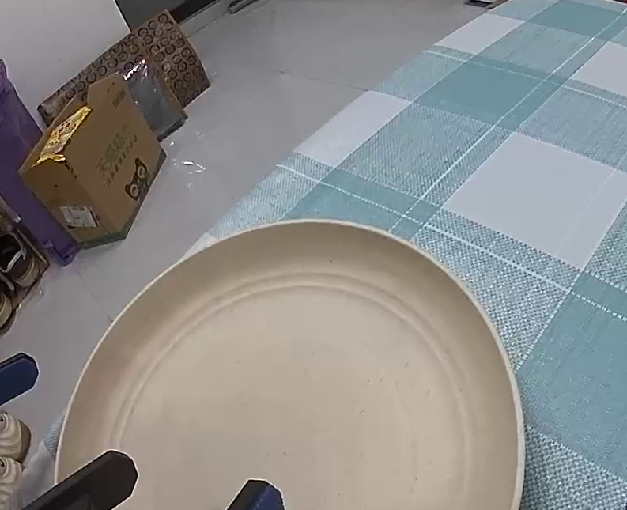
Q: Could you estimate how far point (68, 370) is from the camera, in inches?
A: 38.5 in
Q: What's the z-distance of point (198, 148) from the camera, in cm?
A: 132.2 cm
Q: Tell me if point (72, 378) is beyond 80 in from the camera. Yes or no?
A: no
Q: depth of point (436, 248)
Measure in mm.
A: 217 mm
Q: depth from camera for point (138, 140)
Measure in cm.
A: 121.7 cm
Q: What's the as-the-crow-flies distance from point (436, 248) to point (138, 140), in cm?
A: 117.5 cm
